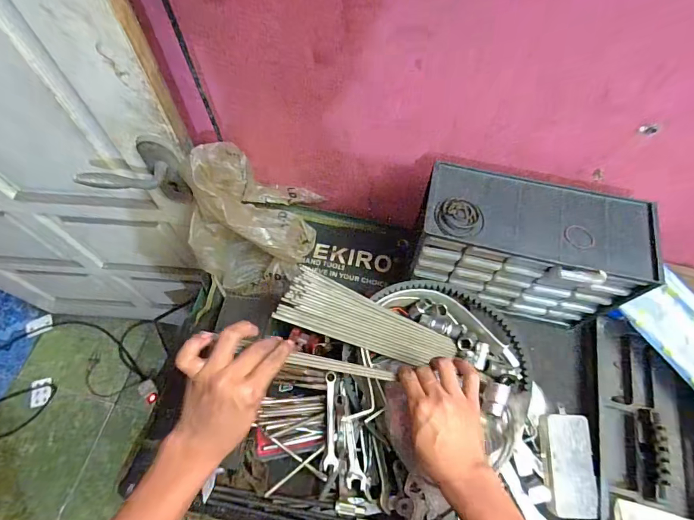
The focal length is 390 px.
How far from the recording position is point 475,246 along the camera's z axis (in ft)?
1.672

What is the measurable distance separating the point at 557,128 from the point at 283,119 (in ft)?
1.241

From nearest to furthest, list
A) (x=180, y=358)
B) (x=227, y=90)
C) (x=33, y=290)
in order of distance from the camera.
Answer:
(x=180, y=358)
(x=227, y=90)
(x=33, y=290)

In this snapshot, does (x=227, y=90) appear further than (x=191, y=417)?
Yes

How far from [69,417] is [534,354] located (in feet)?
4.548

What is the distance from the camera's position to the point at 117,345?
4.402 feet

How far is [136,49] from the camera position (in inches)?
17.20

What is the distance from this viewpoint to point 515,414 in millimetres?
538

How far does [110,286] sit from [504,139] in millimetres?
1135

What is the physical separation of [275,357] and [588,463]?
0.466 metres

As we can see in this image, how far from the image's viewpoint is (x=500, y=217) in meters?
0.513

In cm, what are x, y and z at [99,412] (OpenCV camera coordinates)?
(-80.4, 49.4, 127.9)

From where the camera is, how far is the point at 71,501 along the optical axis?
1.163 metres

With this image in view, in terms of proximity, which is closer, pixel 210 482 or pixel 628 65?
pixel 628 65

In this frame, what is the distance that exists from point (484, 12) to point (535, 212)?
24.7cm

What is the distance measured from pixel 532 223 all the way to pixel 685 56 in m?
0.217

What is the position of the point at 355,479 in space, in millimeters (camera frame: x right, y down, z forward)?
(11, 296, 531)

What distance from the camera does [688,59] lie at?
0.391 meters

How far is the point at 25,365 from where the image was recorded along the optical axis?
133.6 centimetres

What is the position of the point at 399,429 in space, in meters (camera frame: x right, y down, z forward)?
(0.070, 0.226, 0.523)

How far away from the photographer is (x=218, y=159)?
584mm

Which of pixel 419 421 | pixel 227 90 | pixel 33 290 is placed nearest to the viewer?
pixel 419 421

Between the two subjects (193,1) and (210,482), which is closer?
(193,1)
